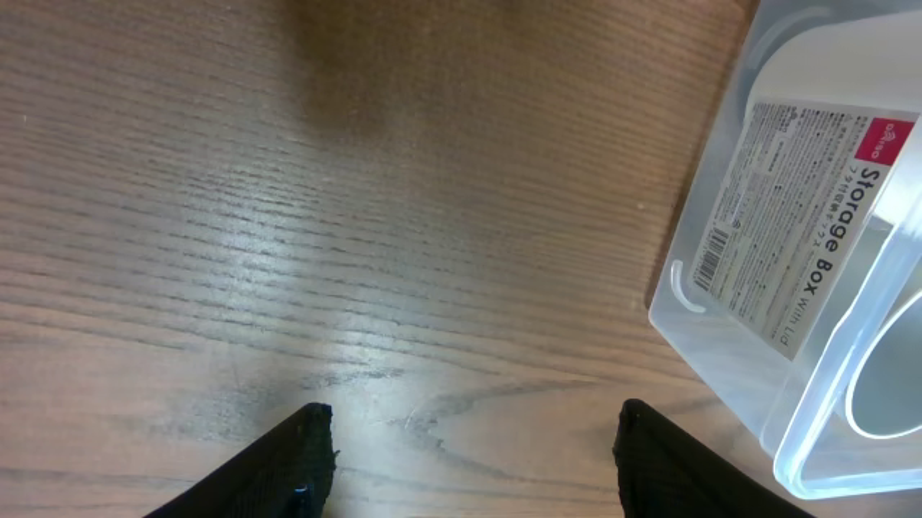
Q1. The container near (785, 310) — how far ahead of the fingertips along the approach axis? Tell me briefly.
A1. 2.0 inches forward.

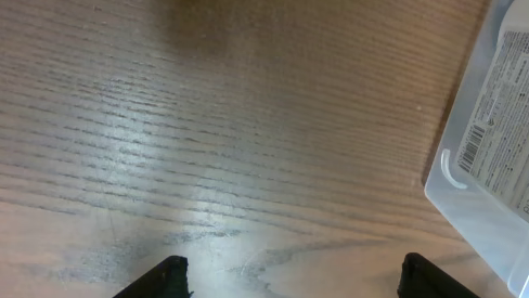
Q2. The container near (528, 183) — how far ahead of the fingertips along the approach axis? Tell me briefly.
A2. 2.0 inches forward.

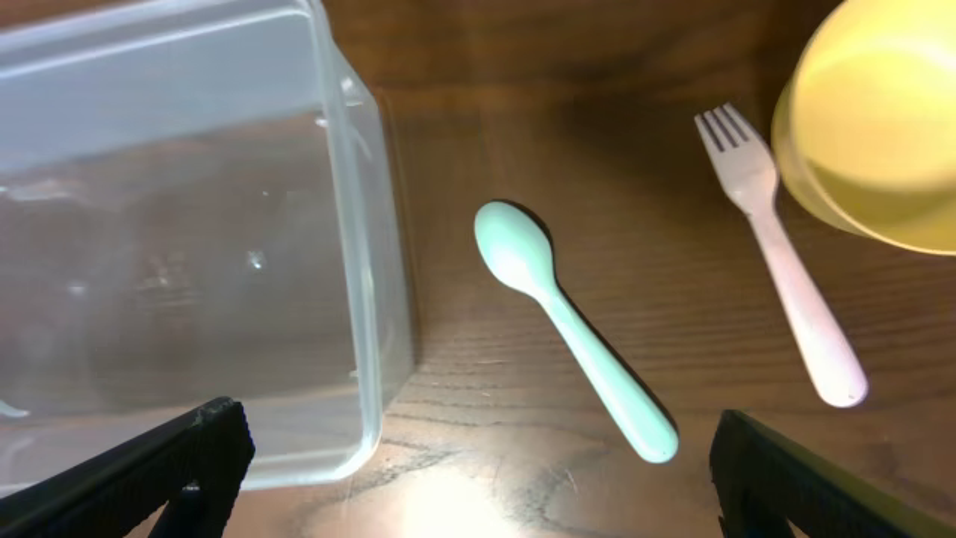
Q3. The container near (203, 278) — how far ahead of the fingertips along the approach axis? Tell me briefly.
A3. 7.2 inches forward.

